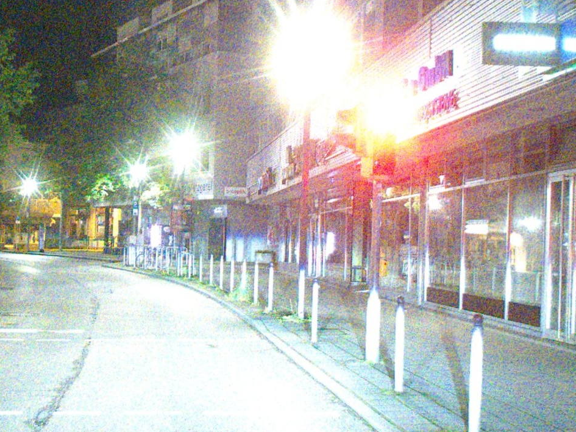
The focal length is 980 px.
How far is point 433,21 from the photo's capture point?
17.1m

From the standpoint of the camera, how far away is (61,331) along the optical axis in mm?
15612

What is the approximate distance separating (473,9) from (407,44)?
3.65 meters

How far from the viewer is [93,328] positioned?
16.3 m

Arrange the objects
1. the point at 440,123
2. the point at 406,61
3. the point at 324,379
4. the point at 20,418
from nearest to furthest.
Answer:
the point at 20,418
the point at 324,379
the point at 440,123
the point at 406,61

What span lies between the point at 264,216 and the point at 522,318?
36421 mm

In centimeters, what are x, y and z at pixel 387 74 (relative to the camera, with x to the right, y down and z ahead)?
(199, -274, 2030)

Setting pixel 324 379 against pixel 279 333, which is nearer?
pixel 324 379

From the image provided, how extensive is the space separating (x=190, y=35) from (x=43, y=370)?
50.0 meters

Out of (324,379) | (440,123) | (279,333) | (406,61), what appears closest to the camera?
(324,379)

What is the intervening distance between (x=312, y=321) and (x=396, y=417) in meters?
8.81

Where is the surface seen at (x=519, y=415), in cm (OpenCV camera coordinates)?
(194, 160, 849)

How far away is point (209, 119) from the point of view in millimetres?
54341

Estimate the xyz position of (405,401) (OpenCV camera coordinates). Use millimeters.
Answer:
(1076, 1635, 9230)

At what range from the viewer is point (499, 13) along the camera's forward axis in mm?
14162

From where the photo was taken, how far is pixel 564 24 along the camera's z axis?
37.7ft

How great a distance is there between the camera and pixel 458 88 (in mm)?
15841

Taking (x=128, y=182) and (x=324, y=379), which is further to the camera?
(x=128, y=182)

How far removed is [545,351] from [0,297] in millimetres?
14845

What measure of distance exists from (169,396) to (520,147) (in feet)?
32.2

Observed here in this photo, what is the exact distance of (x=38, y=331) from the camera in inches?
616

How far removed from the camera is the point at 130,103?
169 ft

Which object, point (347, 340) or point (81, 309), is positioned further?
point (81, 309)
